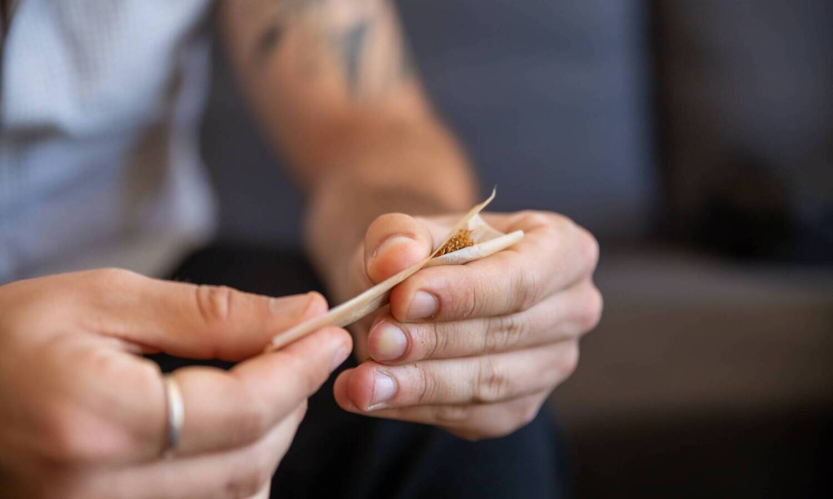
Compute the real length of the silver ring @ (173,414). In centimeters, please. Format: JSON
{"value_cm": 2.0}
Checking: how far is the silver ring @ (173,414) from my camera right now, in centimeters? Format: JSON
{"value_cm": 26.2}
